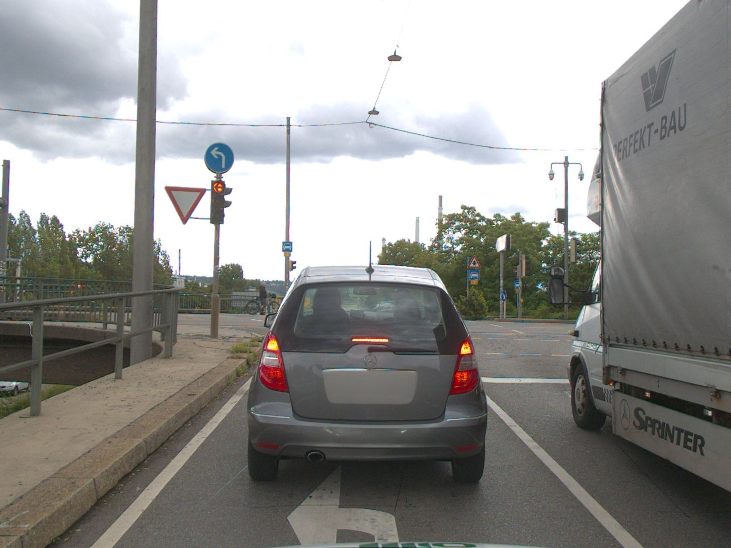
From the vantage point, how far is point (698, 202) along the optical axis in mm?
4575

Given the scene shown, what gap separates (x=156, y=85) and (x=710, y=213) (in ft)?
30.9

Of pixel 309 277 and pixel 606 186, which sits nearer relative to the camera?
pixel 309 277

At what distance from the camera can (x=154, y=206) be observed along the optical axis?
459 inches

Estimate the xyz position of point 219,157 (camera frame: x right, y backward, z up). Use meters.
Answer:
(-3.01, -15.29, 2.29)

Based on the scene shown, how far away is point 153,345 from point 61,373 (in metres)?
5.23

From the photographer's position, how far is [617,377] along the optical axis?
6.20m

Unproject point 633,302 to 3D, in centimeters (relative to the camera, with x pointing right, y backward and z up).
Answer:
(209, -573, -21)

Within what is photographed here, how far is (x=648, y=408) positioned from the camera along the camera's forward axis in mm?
5699

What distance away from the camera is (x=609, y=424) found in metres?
7.40

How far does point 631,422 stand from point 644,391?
1.07 ft

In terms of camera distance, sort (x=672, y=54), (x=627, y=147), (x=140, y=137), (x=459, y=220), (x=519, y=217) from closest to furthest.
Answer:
(x=672, y=54), (x=627, y=147), (x=140, y=137), (x=519, y=217), (x=459, y=220)

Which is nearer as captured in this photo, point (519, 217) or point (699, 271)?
point (699, 271)

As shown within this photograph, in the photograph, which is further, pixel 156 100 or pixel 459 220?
pixel 459 220

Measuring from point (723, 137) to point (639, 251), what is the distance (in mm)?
1340

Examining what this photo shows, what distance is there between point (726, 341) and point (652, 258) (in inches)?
43.9

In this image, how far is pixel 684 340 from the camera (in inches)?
191

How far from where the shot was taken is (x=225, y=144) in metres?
15.3

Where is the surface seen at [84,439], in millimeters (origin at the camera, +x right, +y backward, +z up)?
(-2232, -5902, -1249)

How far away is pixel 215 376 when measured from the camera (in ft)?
31.5

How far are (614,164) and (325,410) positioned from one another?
308 centimetres

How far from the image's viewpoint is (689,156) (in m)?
4.68

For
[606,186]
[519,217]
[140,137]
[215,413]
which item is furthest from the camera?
[519,217]
